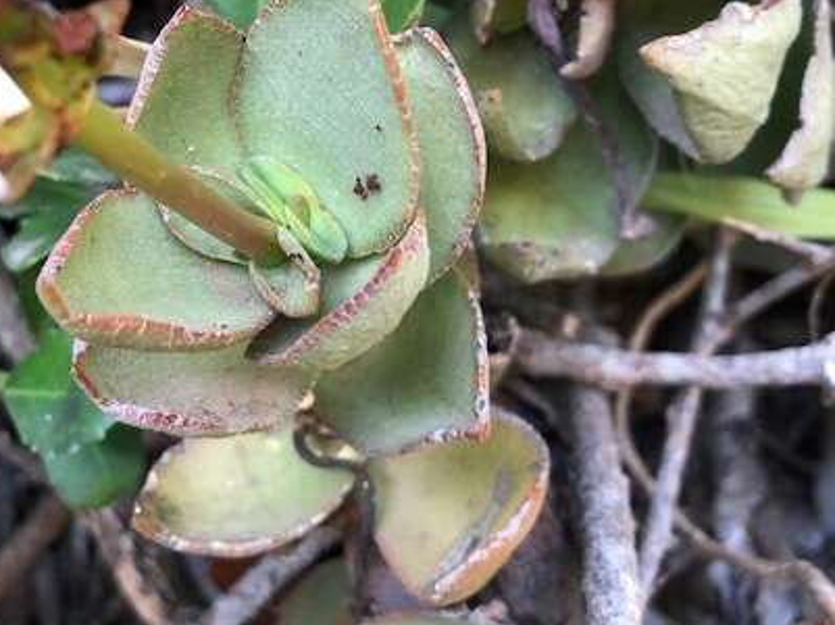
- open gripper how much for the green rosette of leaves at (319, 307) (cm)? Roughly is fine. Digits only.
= 6
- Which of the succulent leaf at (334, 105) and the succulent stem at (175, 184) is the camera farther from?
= succulent leaf
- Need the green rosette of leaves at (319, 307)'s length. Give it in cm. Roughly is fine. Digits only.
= 8
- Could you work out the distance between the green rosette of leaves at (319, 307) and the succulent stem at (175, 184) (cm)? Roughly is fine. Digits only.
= 5
